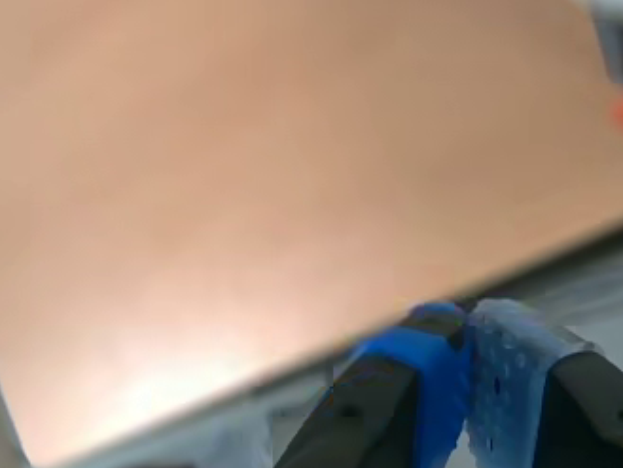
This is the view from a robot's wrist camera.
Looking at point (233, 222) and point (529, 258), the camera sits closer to point (529, 258).
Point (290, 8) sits 47.1 cm from the camera.
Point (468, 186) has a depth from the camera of 42.1 cm.
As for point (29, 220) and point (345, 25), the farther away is point (29, 220).
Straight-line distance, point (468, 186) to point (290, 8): 15.6 cm.
